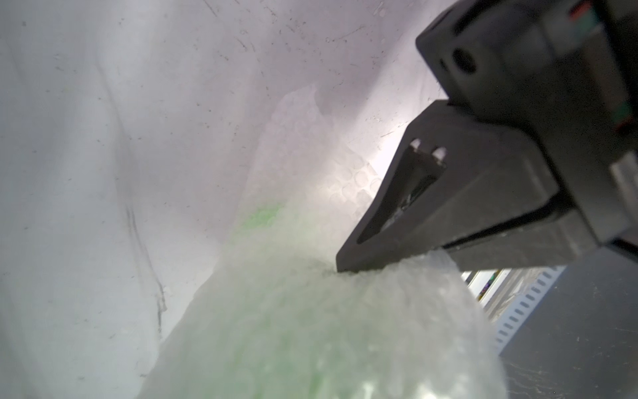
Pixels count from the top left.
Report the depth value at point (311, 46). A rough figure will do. Roughly 17 cm.
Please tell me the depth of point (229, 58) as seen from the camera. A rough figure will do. Roughly 17 cm.
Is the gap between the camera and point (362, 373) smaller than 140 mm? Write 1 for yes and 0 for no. 1
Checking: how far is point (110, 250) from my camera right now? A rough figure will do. Roughly 18 cm.
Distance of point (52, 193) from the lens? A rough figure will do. Roughly 17 cm.
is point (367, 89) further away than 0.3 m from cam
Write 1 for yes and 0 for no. 0
